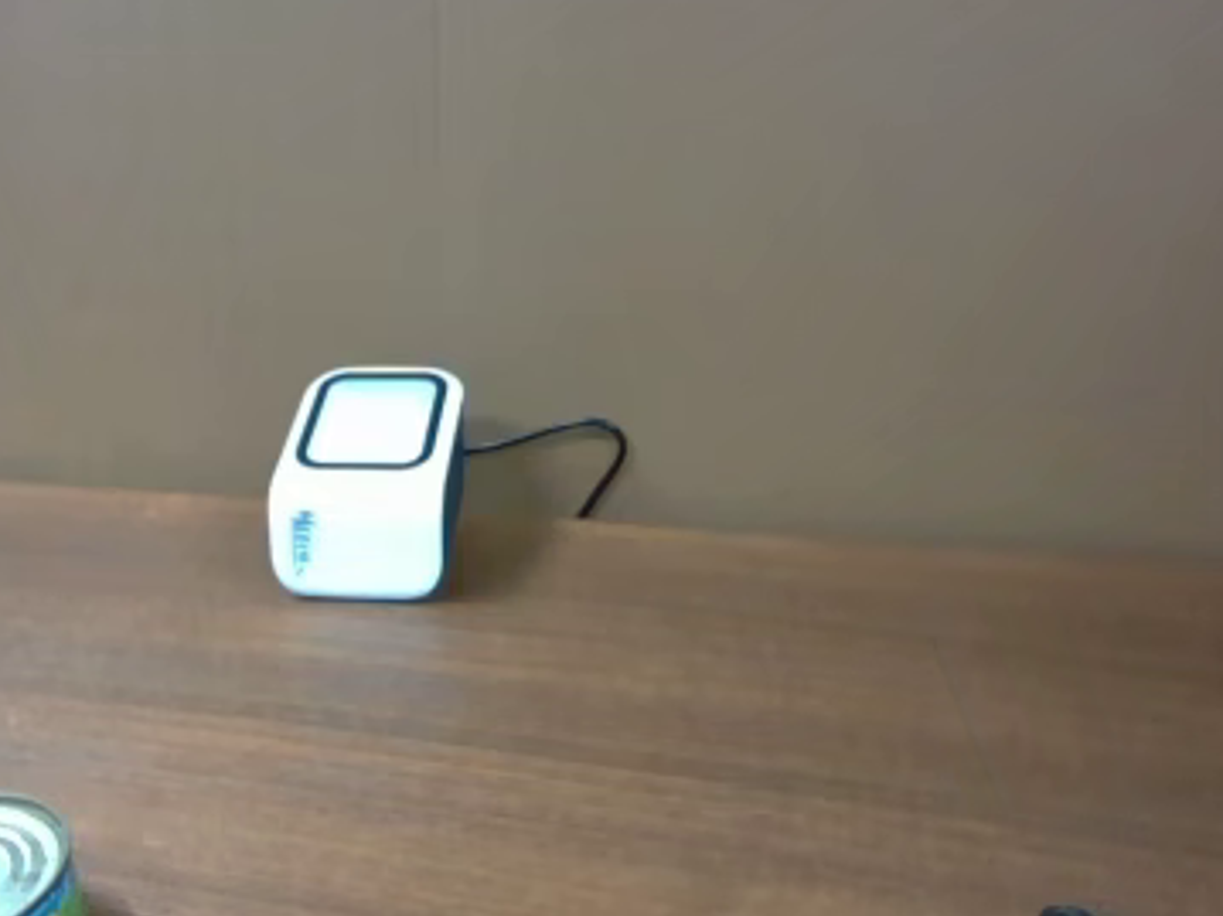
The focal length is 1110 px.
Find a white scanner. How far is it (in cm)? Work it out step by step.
Pixel: (366, 485)
Endpoints: (270, 485), (461, 485)
Size in the image = 461 - 270 = 191 px
Real size ≈ 9.6 cm
Depth = focal length · real size / size in the image = 1110 · 9.6 / 191 = 55.8 cm
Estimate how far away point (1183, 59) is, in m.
0.492
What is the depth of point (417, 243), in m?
0.618
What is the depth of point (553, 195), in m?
0.588
